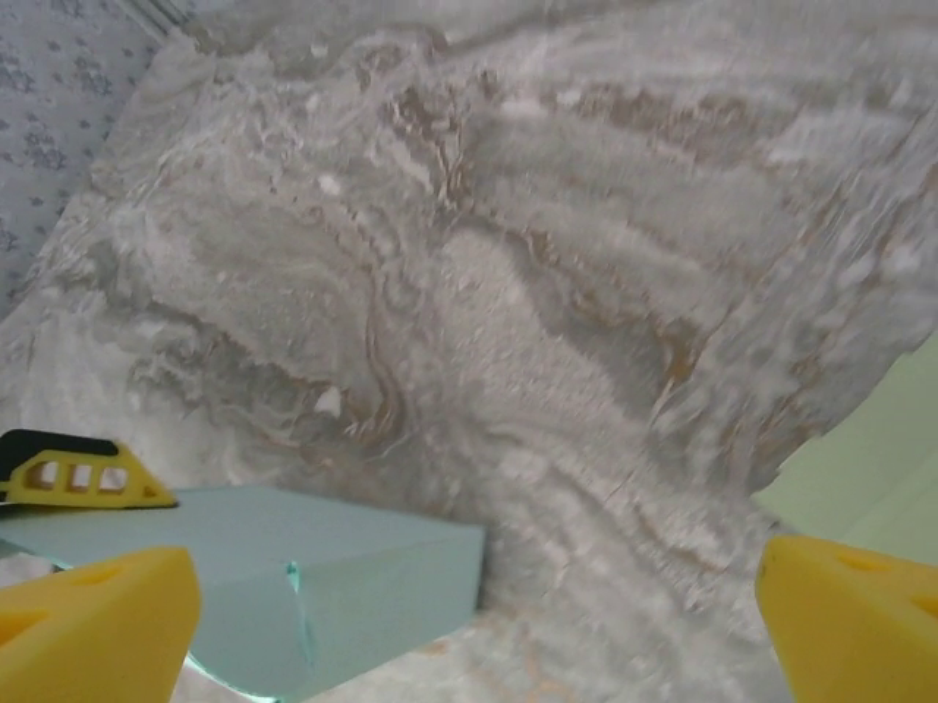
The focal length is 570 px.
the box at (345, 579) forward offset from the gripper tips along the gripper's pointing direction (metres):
0.061
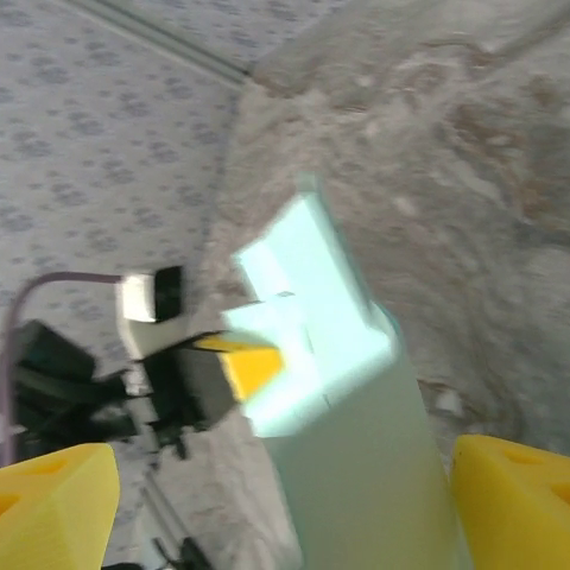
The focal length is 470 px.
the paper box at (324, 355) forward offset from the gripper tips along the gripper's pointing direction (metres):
0.165
